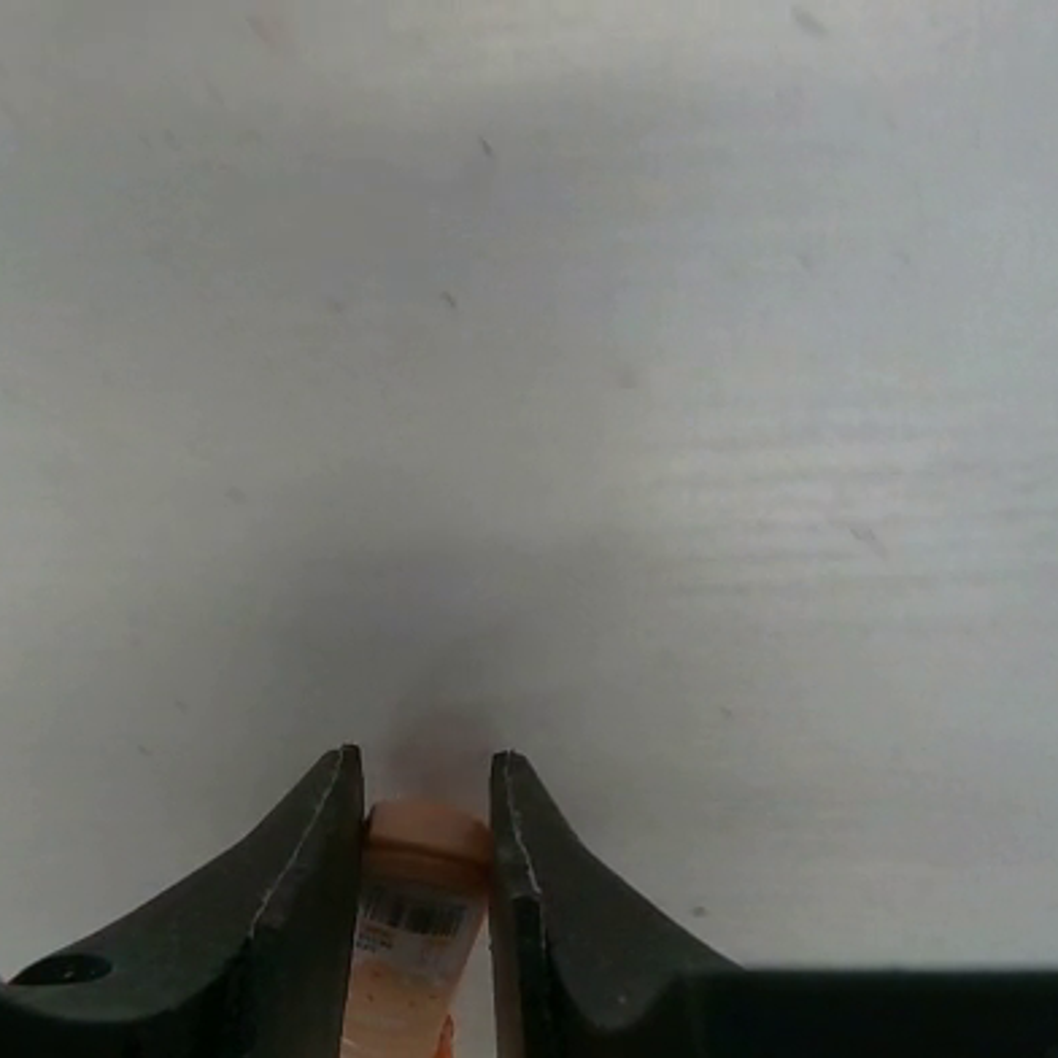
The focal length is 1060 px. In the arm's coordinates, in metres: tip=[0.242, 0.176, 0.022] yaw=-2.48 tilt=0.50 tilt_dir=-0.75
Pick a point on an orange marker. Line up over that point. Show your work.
Orange marker: pixel (427, 851)
Going straight down, the gripper lands at: (428, 781)
Error right in the picture ≈ 0.002 m
Error up in the picture ≈ -0.003 m
Picture right, in the arm's axes = (cos(yaw), sin(yaw)) = (cos(-2.48), sin(-2.48)) = (-0.789, -0.614)
Picture up, in the arm's axes = (-sin(yaw), cos(yaw)) = (0.614, -0.789)
Move = error right · picture right + error up · picture up = 0.002 · (-0.789, -0.614) + (-0.003) · (0.614, -0.789) = (-0.003, 0.001) m
New position = tip + move = (0.242, 0.176) + (-0.003, 0.001) = (0.239, 0.177) m
Distance to move = √((-0.003)² + 0.001²) = 0.003 m
Lined up before moving (within 0.02 m)? 0.003 < 0.02, so yes
